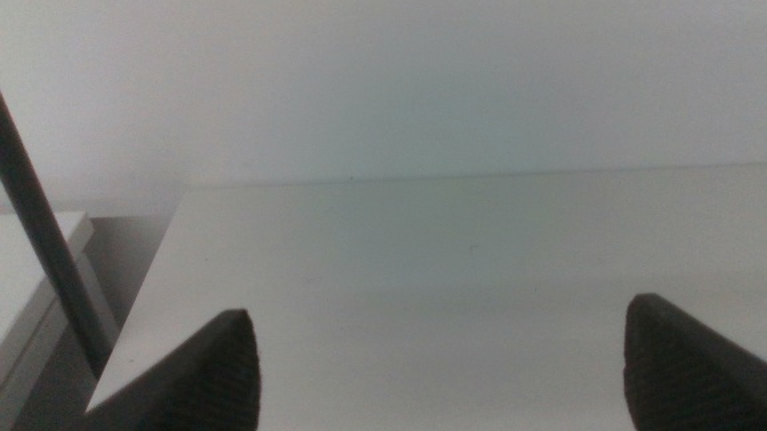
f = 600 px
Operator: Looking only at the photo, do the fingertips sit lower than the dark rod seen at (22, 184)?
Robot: yes
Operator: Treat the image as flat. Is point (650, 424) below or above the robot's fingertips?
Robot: below
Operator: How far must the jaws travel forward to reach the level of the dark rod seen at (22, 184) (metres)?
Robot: 0.279 metres
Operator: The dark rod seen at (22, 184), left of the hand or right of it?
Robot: left
